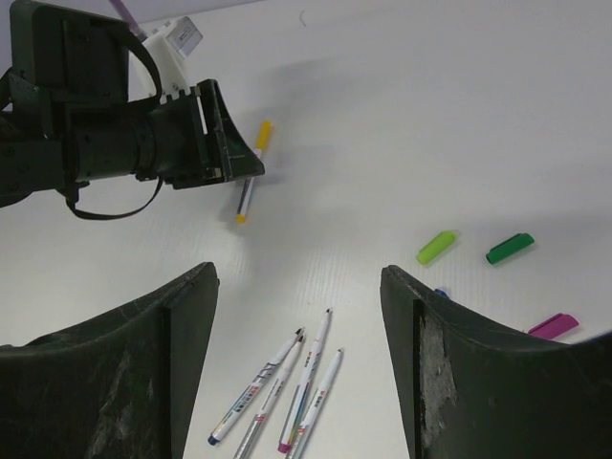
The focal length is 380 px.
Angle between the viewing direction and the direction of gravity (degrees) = 30°
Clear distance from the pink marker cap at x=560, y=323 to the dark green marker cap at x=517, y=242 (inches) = 2.3 in
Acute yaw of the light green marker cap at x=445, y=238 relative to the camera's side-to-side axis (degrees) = 37°
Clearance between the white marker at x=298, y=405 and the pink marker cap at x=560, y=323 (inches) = 6.6 in
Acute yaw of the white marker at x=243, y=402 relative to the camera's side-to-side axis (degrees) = 49°
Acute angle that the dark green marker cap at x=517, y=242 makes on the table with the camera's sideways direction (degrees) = 22°
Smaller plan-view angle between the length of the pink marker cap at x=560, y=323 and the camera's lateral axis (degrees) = 24°
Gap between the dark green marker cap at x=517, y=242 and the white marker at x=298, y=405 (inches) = 5.9 in
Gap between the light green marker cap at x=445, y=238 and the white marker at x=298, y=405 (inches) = 3.8 in
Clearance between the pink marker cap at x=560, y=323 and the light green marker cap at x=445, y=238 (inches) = 3.8 in
